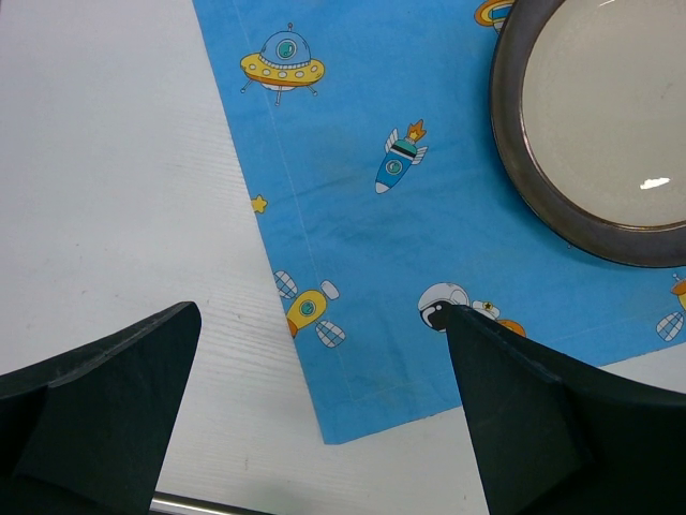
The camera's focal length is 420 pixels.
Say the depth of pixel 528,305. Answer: About 0.298 m
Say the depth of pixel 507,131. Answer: About 0.265 m
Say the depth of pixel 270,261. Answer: About 0.294 m
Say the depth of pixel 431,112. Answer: About 0.288 m
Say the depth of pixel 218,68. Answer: About 0.284 m
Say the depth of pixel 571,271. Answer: About 0.297 m
